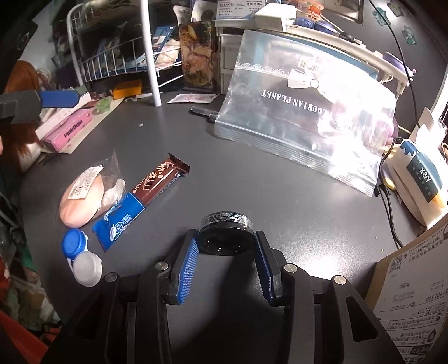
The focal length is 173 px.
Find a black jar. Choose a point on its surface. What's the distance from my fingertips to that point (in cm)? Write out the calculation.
Where the fingertips would meet: pixel (225, 238), depth ~ 12.9 cm
Black jar: pixel (226, 234), depth ~ 10.7 cm
Ahead = object depth - fingertip depth = 10.7 - 12.9 = -2.2 cm
Right of the fingertips ~ 0.0 cm
Down from the fingertips ~ -0.9 cm
Distance = sqrt(ahead**2 + right**2 + down**2) = sqrt((-2.2)**2 + 0.0**2 + (-0.9)**2) = 2.4 cm
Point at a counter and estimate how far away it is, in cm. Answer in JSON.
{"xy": [280, 196], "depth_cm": 15.9}
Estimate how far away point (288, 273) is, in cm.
7.3
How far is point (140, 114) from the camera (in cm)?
26.5
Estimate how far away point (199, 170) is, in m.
0.18
